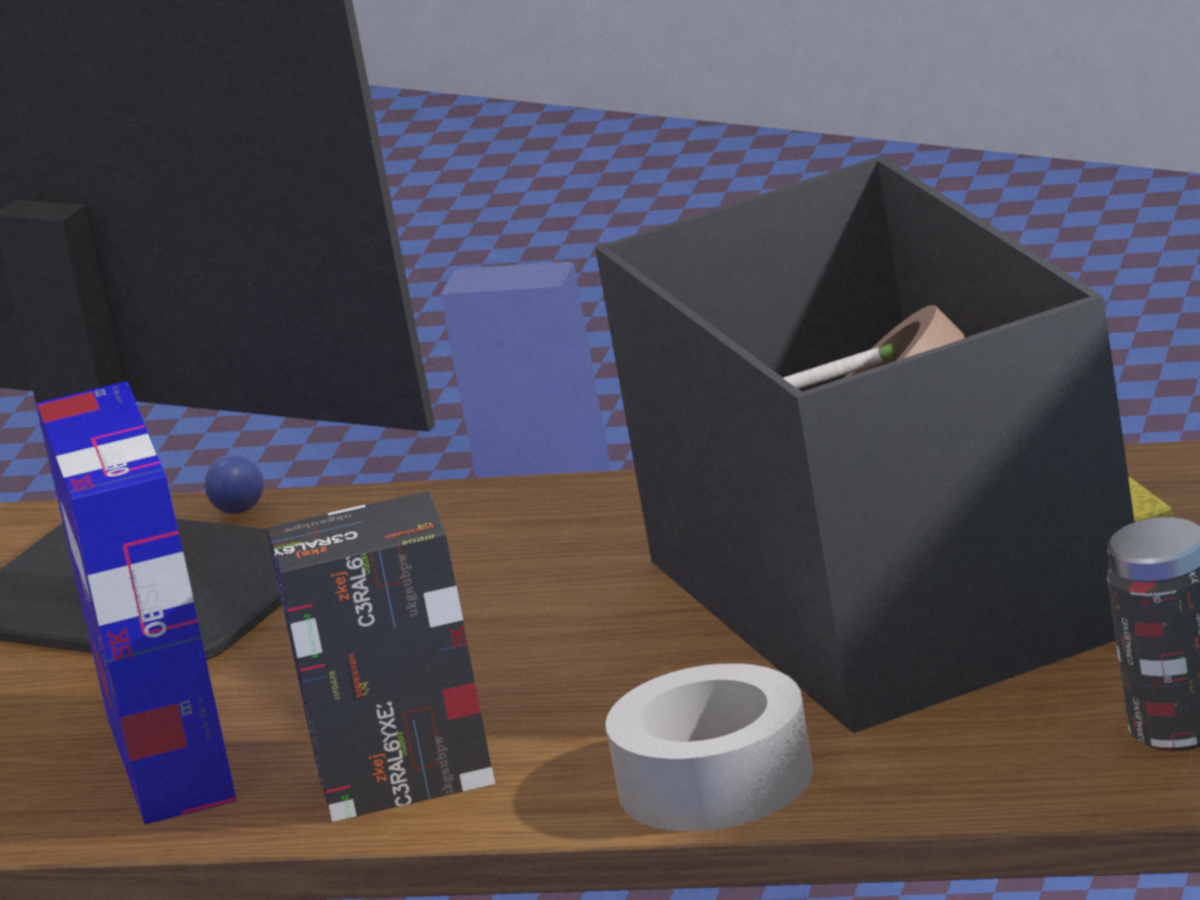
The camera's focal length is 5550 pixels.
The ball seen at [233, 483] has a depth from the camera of 12.1 feet.
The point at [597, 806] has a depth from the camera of 10.7 feet.
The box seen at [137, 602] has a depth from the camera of 10.7 feet.
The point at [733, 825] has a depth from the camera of 10.5 feet.
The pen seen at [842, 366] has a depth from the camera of 11.1 feet.
